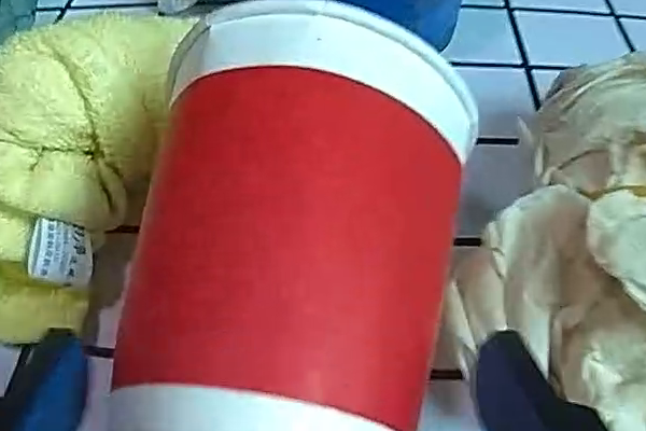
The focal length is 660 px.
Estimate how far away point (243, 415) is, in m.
0.09
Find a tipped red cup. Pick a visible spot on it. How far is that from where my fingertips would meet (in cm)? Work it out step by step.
Where the fingertips would meet: at (282, 346), depth ≈ 12.9 cm
Tipped red cup: at (299, 242), depth ≈ 10.2 cm
Ahead = object depth − fingertip depth = 10.2 − 12.9 = -2.7 cm
Right of the fingertips ≈ 0.2 cm
Down from the fingertips ≈ -2.4 cm
Straight-line distance = √(ahead² + right² + down²) = √((-2.7)² + 0.2² + (-2.4)²) = 3.6 cm
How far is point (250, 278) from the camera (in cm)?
9.9
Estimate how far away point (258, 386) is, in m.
0.09
